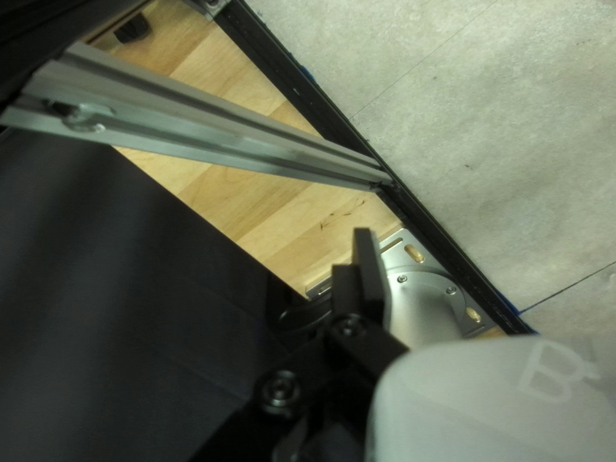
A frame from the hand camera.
Identify the one closer to the camera: the spot at pixel [345, 395] or the spot at pixel [426, 189].

The spot at pixel [345, 395].

What's the spatial distance between the spot at pixel [254, 162] and the spot at pixel [426, 189]?

235 millimetres.

Is the distance from the camera to the spot at pixel [489, 321] greater than the distance to the spot at pixel [175, 186]? Return a boolean.

True

Find the depth of the spot at pixel [208, 226].

445 millimetres.

Depth to the spot at pixel [254, 162], please.

215 millimetres.

